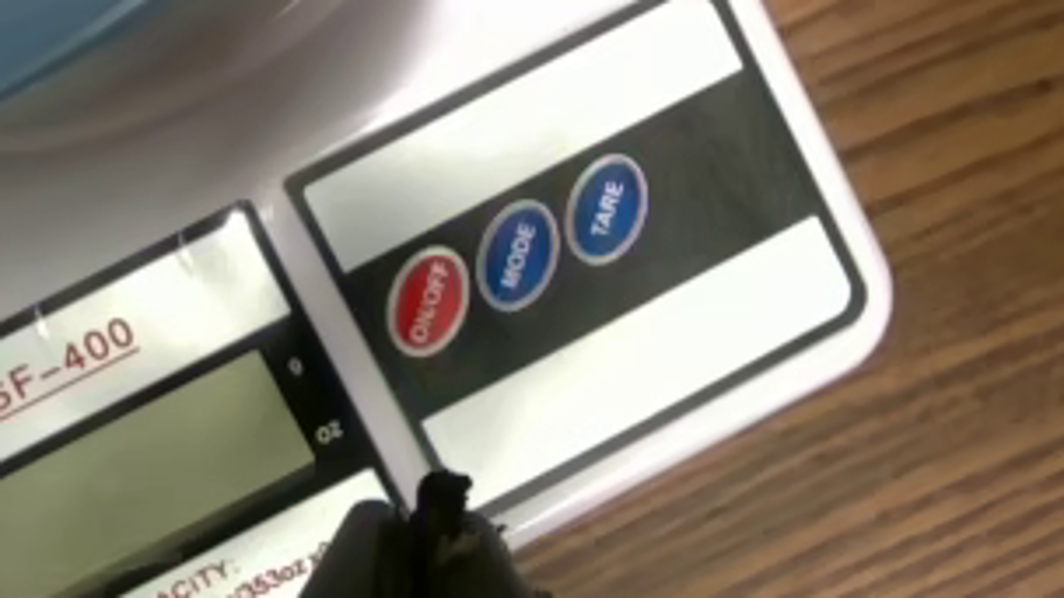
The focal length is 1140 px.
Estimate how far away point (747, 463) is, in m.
0.178
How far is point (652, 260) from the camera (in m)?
0.163
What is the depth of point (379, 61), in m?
0.161
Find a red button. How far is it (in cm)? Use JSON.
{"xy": [432, 281], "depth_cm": 16.1}
